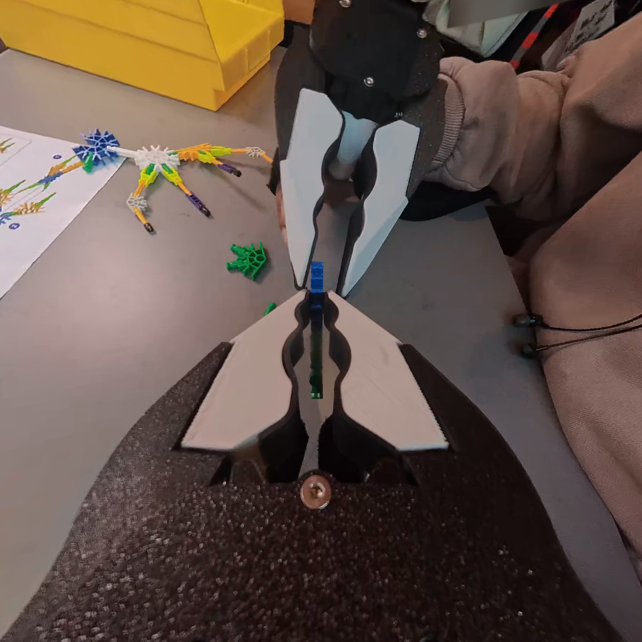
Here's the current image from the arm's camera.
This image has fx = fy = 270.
depth reading for the surface at column 194, row 169 - 10.6 inches
the surface at column 434, row 312 depth beyond the surface at column 70, row 446 - 3.2 inches
the surface at column 188, row 259 distance from viewpoint - 8.5 inches
depth to the surface at column 633, row 610 - 5.8 inches
d(the surface at column 522, row 296, the surface at column 188, row 259) - 12.0 inches
